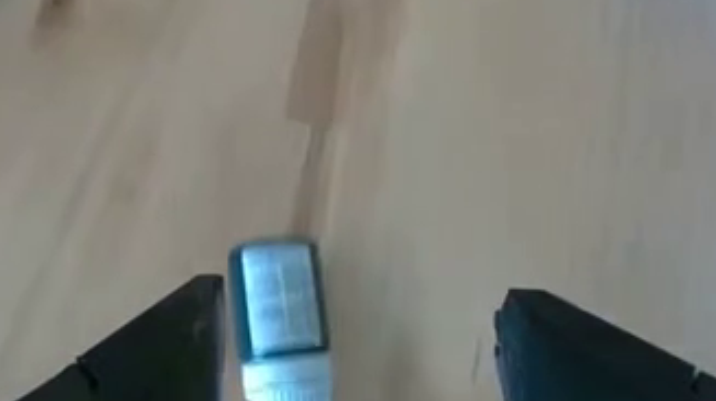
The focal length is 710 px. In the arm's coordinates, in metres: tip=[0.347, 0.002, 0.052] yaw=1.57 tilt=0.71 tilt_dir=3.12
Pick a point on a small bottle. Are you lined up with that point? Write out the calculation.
Small bottle: at (276, 279)
Going straight down, the gripper lands at: (348, 351)
Gap right in the picture ≈ -0.015 m
Gap up in the picture ≈ 0.011 m
Picture right, in the arm's axes = (cos(yaw), sin(yaw)) = (cos(1.57), sin(1.57)) = (0.001, 1.000)
Picture up, in the arm's axes = (-sin(yaw), cos(yaw)) = (-1.000, 0.001)
Move = gap right · picture right + gap up · picture up = -0.015 · (0.001, 1.000) + 0.011 · (-1.000, 0.001) = (-0.011, -0.015) m
New position = tip + move = (0.347, 0.002) + (-0.011, -0.015) = (0.336, -0.013) m
Distance to move = √((-0.011)² + (-0.015)²) = 0.019 m
Lined up (within 0.02 m)? 0.019 < 0.02, so yes
